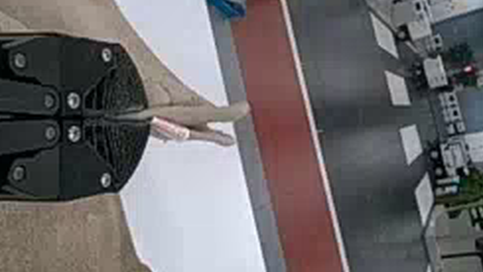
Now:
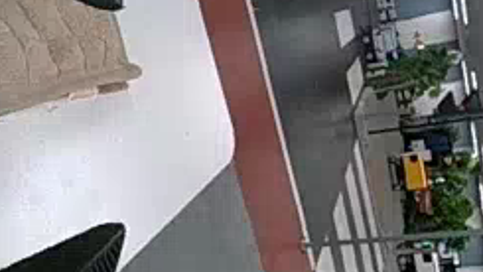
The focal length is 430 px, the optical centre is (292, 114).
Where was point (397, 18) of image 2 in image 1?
[466, 131]
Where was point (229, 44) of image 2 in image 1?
[292, 166]
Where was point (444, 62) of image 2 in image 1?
out of view
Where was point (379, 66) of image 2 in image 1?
[449, 182]
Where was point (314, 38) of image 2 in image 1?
[380, 156]
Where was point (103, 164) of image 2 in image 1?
out of view
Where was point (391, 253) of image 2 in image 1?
out of view
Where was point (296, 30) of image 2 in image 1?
[360, 149]
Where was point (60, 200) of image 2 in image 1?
out of view
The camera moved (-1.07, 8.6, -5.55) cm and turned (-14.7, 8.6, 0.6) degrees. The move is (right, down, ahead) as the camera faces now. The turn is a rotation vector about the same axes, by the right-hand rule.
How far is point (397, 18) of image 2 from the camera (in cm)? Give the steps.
Same point in image 1: (466, 131)
Lens distortion: small
Corrected for the turn = (466, 131) rotated by (14.7, -8.6, -0.6) degrees = (397, 19)
Disparity in y = 19 − 18 = 1 px, too small to triangulate
Estimated depth ≈ 1410.3 cm
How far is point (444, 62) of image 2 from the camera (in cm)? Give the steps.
Same point in image 1: out of view, so can't triangulate
Estimated depth ≈ 936.4 cm
